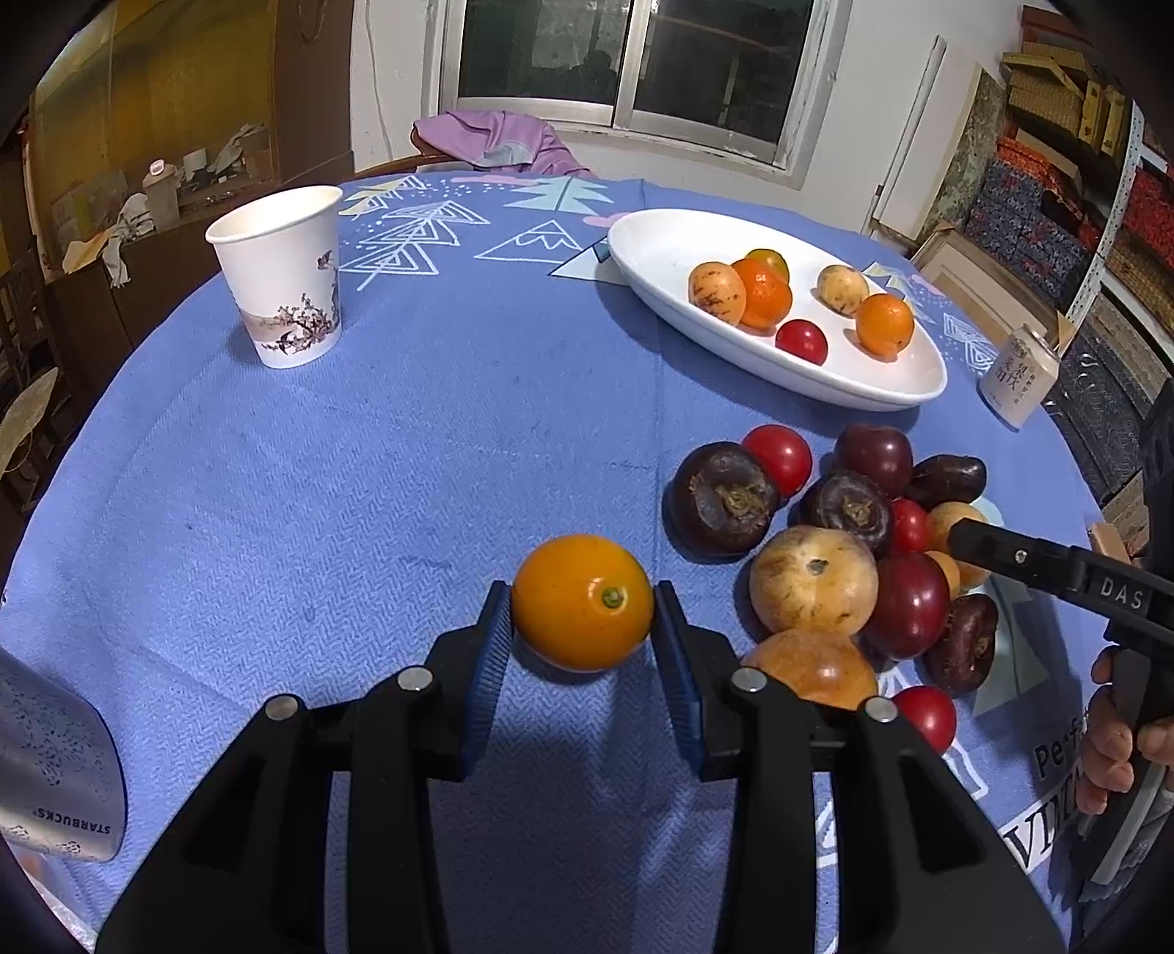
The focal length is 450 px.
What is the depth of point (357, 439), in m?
0.174
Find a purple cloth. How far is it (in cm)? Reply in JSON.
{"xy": [500, 144], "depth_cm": 80.2}
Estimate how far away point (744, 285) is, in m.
0.231
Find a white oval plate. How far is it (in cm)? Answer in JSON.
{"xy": [661, 243], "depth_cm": 31.0}
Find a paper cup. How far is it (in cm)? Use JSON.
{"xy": [283, 276], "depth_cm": 16.0}
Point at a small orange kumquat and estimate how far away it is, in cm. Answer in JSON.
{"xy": [582, 602], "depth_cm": 10.2}
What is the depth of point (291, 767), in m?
0.051
